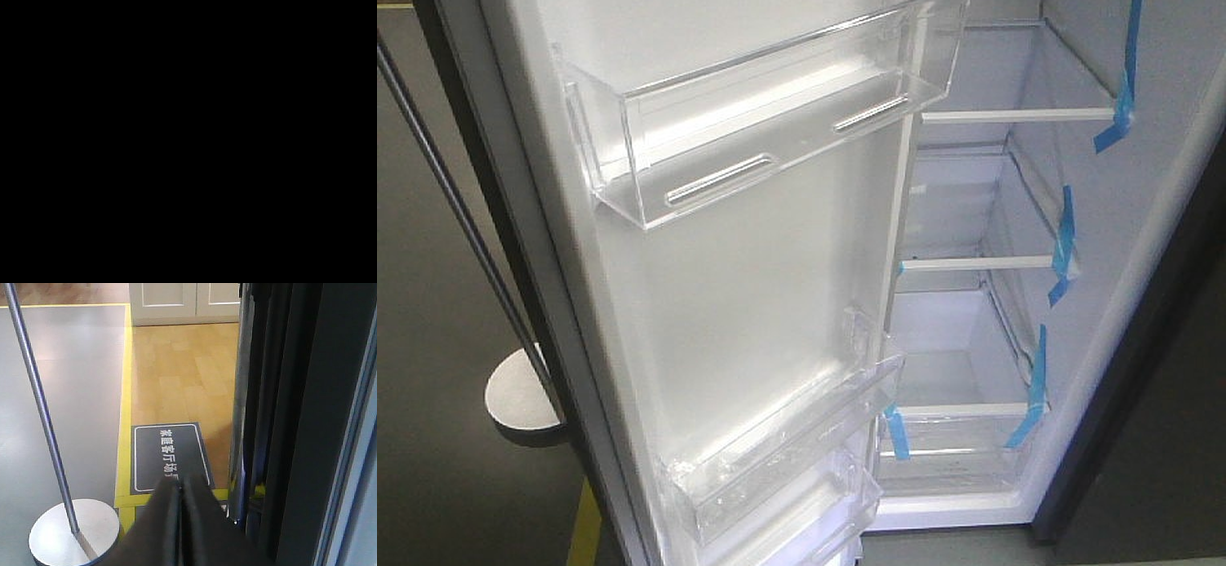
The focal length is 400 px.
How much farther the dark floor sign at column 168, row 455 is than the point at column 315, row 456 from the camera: 135 cm.
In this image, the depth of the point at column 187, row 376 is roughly 228 cm.
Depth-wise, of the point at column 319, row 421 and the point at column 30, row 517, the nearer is the point at column 319, row 421.
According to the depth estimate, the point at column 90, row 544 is 124 cm from the camera.
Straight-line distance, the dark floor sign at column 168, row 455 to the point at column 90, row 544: 53 cm.
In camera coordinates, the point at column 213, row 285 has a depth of 294 cm.
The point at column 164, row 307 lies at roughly 298 cm from the camera.
